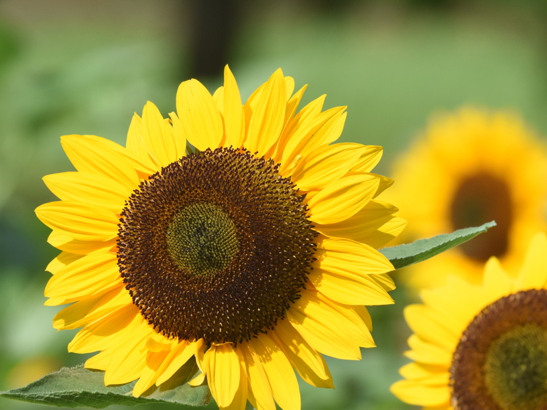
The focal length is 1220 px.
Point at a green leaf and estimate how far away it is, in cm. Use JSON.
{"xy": [104, 395], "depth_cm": 47.9}
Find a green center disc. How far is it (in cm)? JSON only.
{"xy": [526, 368], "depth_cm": 56.7}
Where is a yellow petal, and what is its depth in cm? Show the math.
Location: (368, 225)
Edge pixels: (316, 230), (405, 220)
Size in pixels = √((405 − 316)² + (230 − 220)²) = 90 px
Real size ≈ 3.8 cm
Depth = focal length × real size ÷ size in pixels = 1220 × 3.8 ÷ 90 = 51.5 cm
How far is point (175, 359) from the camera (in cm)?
51.0
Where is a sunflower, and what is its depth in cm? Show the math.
Location: (220, 246)
Edge pixels: (47, 267), (401, 221)
Size in pixels = √((401 − 47)² + (267 − 221)²) = 357 px
Real size ≈ 15.4 cm
Depth = focal length × real size ÷ size in pixels = 1220 × 15.4 ÷ 357 = 52.6 cm
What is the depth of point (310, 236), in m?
0.522
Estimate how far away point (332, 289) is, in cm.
51.9
